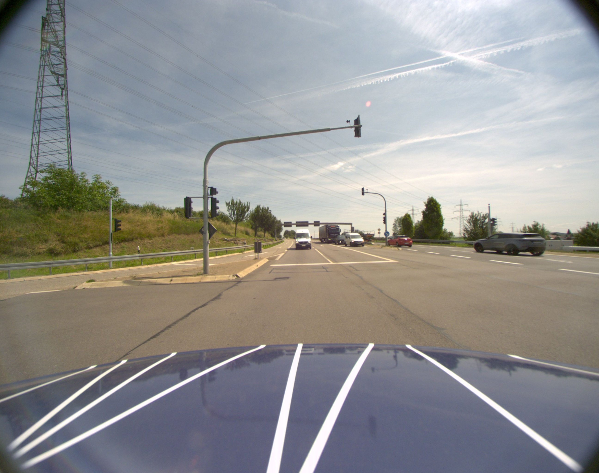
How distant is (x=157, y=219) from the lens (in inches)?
866

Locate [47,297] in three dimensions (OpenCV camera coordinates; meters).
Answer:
(-7.96, 1.86, 6.62)

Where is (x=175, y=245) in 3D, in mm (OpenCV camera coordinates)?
(-11985, 606, 20154)

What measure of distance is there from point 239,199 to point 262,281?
25.2 m

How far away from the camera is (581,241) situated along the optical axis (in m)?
31.7

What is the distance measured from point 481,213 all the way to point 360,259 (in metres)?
30.5

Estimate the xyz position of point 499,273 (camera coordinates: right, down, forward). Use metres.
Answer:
(7.91, 1.37, 8.37)

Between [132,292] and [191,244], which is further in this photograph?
[191,244]

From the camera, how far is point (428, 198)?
41.5 m

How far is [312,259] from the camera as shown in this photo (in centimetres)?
1582

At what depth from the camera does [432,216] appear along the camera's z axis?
40712mm

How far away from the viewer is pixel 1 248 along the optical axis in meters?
13.2

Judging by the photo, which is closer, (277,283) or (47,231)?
(277,283)

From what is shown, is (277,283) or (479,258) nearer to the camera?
(277,283)

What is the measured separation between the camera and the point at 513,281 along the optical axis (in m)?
7.01

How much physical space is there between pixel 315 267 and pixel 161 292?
699 centimetres

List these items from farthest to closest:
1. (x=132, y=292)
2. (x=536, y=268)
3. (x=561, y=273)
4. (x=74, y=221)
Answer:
(x=74, y=221), (x=536, y=268), (x=561, y=273), (x=132, y=292)

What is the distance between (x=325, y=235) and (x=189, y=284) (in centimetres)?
4066

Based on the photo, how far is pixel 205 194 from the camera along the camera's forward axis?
8457 mm

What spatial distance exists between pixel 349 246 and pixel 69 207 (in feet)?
97.8

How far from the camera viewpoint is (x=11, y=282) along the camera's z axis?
33.9ft

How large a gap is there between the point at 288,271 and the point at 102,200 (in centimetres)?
2621

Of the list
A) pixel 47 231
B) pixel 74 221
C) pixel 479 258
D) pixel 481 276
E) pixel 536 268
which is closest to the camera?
pixel 481 276
